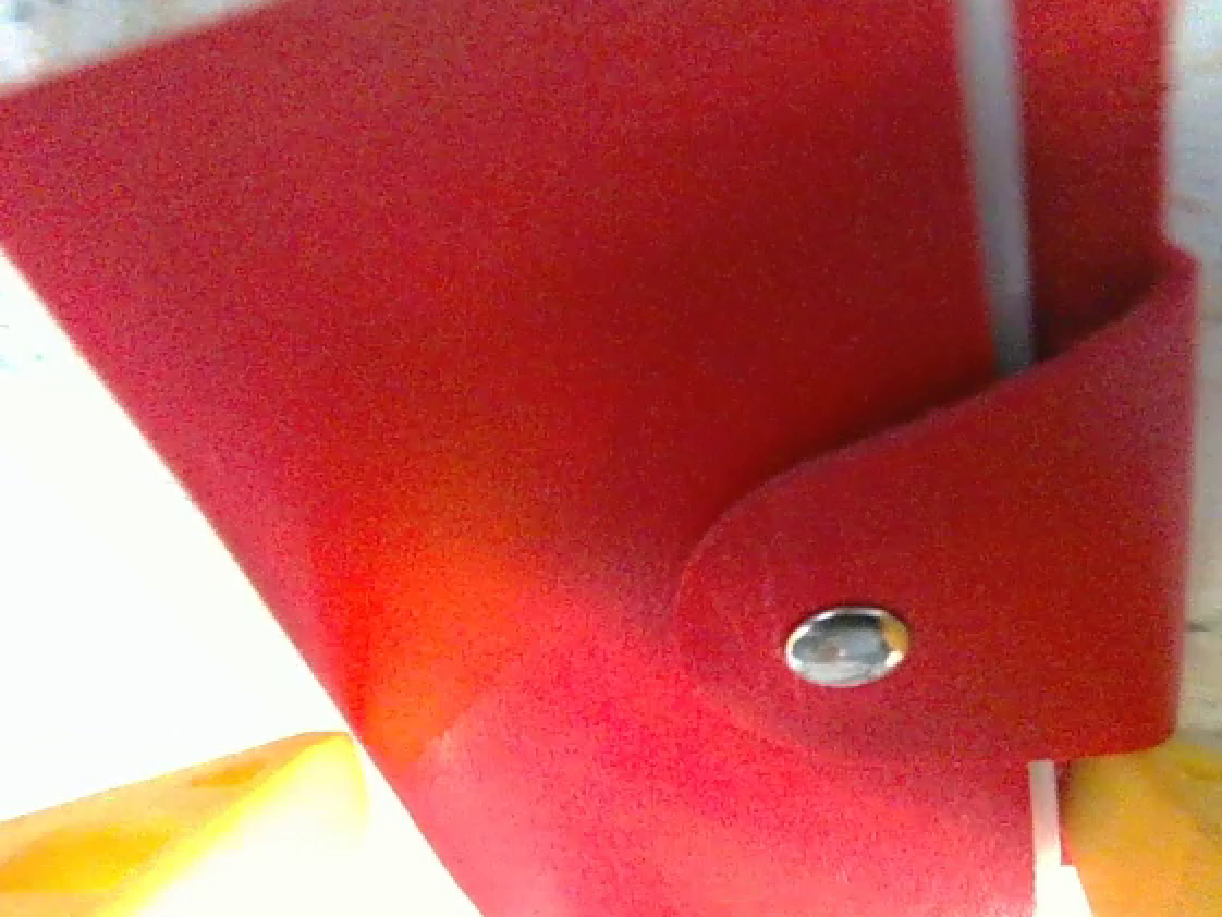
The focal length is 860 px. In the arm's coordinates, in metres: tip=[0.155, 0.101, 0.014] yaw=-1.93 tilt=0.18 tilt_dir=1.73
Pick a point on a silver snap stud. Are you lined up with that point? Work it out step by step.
Silver snap stud: at (848, 647)
Where the gripper would land: (712, 774)
Error right in the image: about 0.012 m
Error up in the image: about 0.024 m
Image right, in the arm's axes = (cos(yaw), sin(yaw)) = (cos(-1.93), sin(-1.93)) = (-0.352, -0.936)
Image up, in the arm's axes = (-sin(yaw), cos(yaw)) = (0.936, -0.352)
Move = error right * image right + error up * image up = 0.012 * (-0.352, -0.936) + 0.024 * (0.936, -0.352) = (0.018, -0.020) m
New position = tip + move = (0.155, 0.101) + (0.018, -0.020) = (0.173, 0.081) m
Distance to move = sqrt(0.018^2 + (-0.020)^2) = 0.027 m
Lined up (within 0.02 m)? 0.027 >= 0.02, so no
